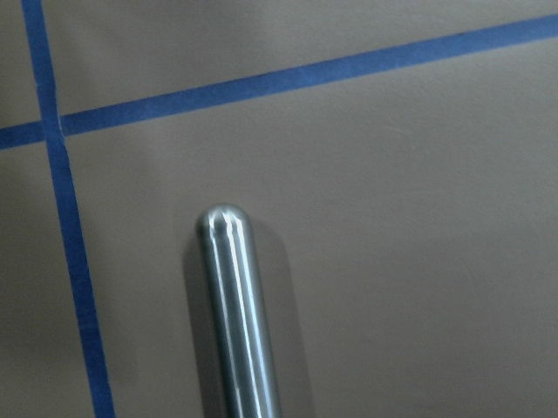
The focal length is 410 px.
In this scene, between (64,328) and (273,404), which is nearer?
(273,404)

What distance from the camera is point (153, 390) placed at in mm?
186

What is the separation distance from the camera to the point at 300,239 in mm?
182

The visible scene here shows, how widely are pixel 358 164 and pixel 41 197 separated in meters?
0.148

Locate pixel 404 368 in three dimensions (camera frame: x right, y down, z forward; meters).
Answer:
(0.055, 0.070, 0.179)

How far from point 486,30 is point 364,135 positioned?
70 millimetres

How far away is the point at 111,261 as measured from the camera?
18.8cm

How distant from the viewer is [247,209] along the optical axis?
18.4 centimetres

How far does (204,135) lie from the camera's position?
0.607 feet

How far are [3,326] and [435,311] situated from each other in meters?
0.200

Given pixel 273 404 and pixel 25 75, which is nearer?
pixel 273 404

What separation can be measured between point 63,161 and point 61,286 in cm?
5.9

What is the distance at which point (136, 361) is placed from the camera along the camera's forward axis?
7.35 inches

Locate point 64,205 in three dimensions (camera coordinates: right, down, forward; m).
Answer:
(-0.101, -0.003, 0.189)

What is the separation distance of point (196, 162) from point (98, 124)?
0.050 meters

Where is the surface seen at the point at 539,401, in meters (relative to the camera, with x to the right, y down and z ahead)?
(0.113, 0.083, 0.175)

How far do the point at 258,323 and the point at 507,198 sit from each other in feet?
0.394

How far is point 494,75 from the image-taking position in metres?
0.176

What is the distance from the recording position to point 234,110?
7.25 inches

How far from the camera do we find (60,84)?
0.621 ft
